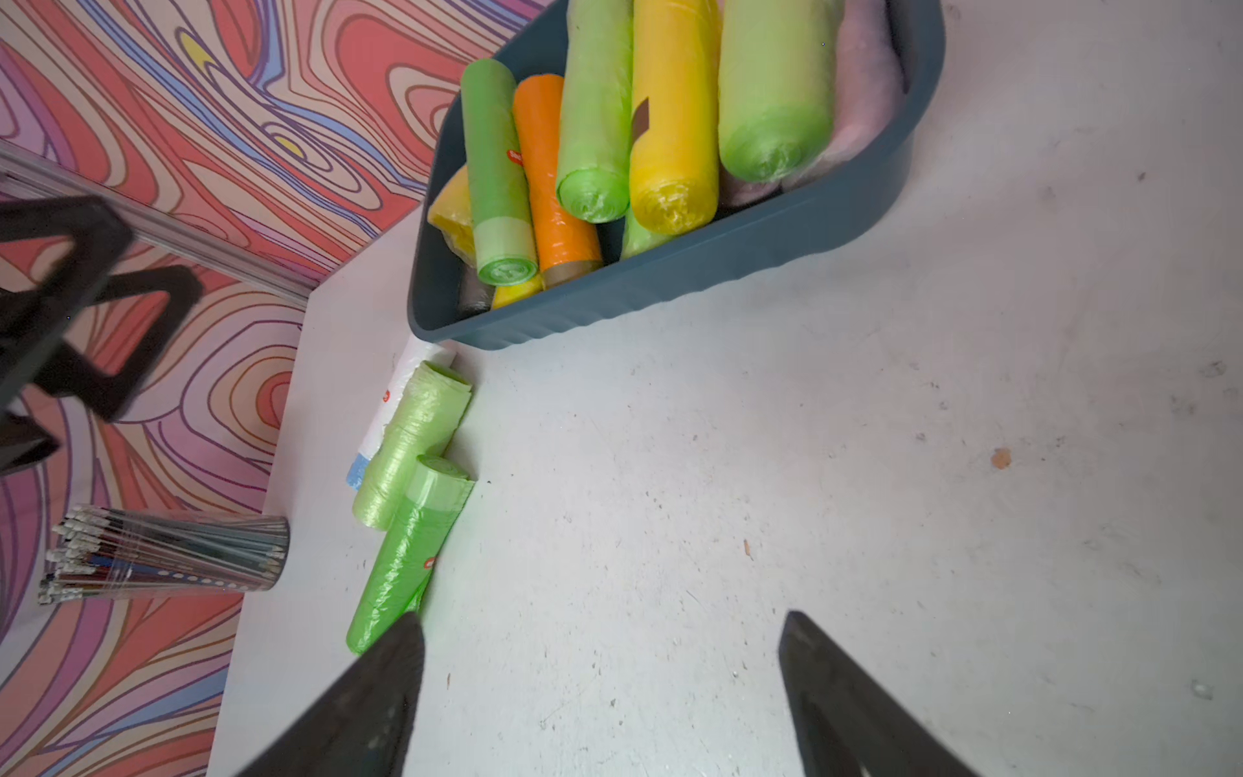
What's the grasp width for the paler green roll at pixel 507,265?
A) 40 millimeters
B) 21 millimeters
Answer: A
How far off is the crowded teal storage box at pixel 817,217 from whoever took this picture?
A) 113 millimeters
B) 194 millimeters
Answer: B
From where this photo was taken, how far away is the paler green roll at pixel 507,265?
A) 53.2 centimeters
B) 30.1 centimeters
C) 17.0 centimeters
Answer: B
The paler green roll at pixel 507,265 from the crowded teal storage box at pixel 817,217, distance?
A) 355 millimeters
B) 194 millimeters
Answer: B
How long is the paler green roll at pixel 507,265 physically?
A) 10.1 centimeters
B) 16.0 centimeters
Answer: B
